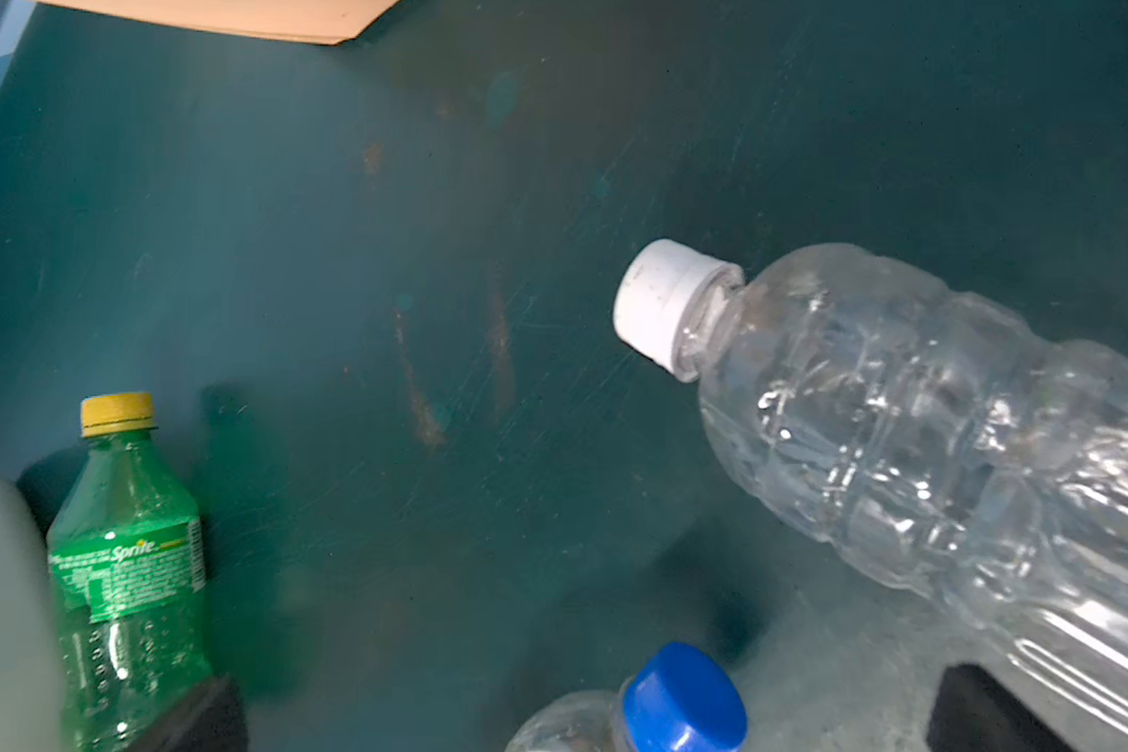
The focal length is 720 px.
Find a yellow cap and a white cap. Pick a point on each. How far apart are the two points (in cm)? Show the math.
Yellow cap: at (111, 413), depth ≈ 33.6 cm
White cap: at (665, 280), depth ≈ 18.6 cm
Difference in the image plane ≈ 24.6 cm
Depth difference = 33.6 − 18.6 = 15.0 cm
Total distance = √(difference in the image plane² + depth difference²) = √(24.6² + 15.0²) = 28.8 cm
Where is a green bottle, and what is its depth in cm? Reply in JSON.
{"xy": [126, 528], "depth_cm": 32.2}
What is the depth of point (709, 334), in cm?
17.9
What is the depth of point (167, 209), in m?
0.382
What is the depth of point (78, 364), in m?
0.431
